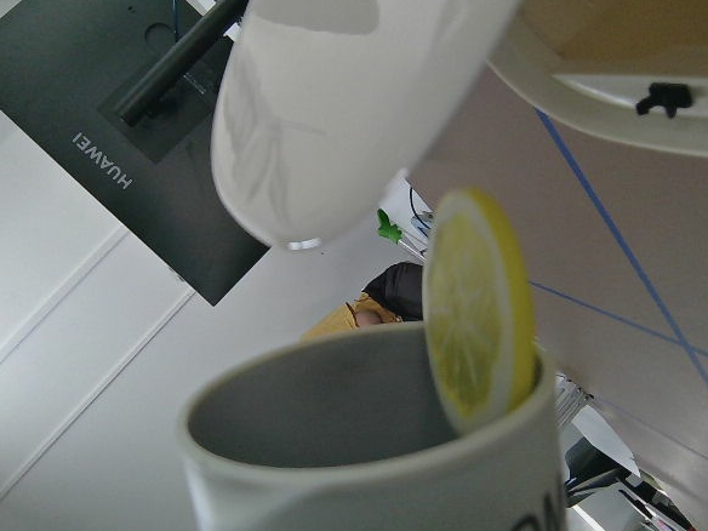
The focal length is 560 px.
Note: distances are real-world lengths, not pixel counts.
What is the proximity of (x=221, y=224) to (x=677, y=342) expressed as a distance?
0.627 metres

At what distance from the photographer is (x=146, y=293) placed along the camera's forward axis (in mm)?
2649

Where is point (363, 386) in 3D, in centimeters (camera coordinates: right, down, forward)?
(0.3, 3.5, 16.2)

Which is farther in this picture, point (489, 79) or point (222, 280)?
point (222, 280)

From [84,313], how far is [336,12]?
9.030 ft

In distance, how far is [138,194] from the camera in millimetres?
842

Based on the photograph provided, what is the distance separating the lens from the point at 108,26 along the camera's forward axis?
2.796ft

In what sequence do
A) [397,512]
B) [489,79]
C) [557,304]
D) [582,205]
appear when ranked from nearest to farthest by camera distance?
[397,512]
[489,79]
[582,205]
[557,304]

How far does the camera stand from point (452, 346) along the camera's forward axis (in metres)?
0.134

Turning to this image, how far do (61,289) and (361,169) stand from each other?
8.985ft

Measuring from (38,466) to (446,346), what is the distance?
3054 millimetres

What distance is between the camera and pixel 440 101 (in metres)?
0.090

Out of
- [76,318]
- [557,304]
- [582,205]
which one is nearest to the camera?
[582,205]

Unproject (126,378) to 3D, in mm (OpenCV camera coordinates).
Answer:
(-1094, 546, 2694)

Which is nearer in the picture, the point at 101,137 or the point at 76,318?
the point at 101,137

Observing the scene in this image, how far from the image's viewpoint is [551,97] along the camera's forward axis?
0.632 feet

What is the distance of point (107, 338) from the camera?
262.7cm

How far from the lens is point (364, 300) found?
233.1cm

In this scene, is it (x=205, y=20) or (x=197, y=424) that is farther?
(x=205, y=20)

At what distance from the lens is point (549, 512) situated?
0.101 m

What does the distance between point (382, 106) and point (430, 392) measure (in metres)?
0.090

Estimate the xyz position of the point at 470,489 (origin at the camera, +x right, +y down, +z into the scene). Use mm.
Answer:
(19, 35, 89)

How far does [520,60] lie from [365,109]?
11.5 cm
